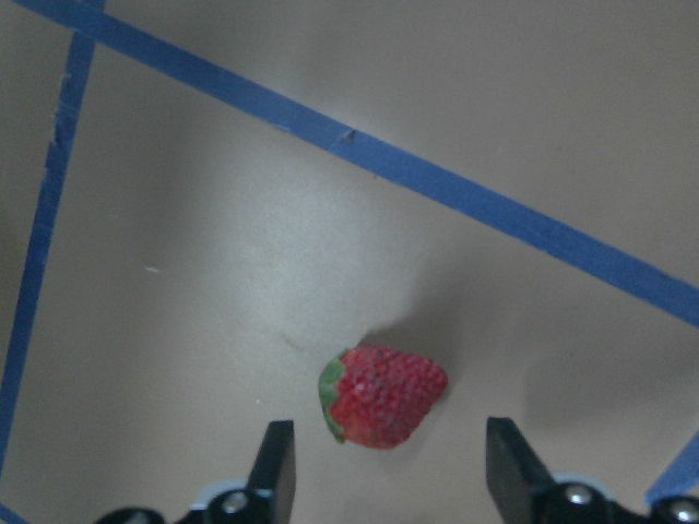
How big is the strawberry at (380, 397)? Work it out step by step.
Real size ≈ 3.5 cm
Endpoints: (319, 386), (431, 406)
Size in the image = √((431 − 319)² + (406 − 386)²) = 114 px
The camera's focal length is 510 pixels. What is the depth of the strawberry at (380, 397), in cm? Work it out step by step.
Depth = focal length × real size ÷ size in the image = 510 × 3.5 ÷ 114 = 15.7 cm
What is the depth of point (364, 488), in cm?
18.6
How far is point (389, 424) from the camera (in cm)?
14.8
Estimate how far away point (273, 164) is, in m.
0.165
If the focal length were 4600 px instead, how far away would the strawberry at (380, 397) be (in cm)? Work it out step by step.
Depth = focal length × real size ÷ size in the image = 4600 × 3.5 ÷ 114 = 141.2 cm
